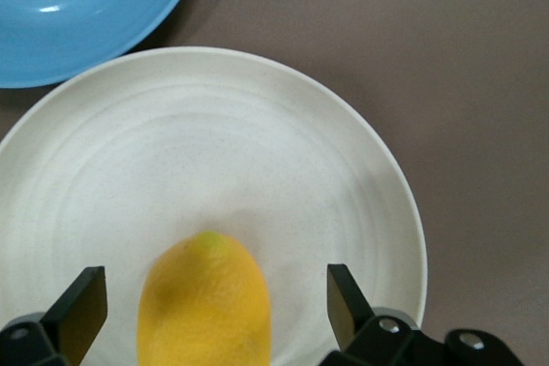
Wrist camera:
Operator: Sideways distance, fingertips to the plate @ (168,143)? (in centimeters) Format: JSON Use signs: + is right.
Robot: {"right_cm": -2.7}
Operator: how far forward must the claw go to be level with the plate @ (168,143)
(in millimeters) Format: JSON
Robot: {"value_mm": 38}
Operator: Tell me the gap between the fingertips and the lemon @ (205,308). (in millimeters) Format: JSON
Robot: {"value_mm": 16}
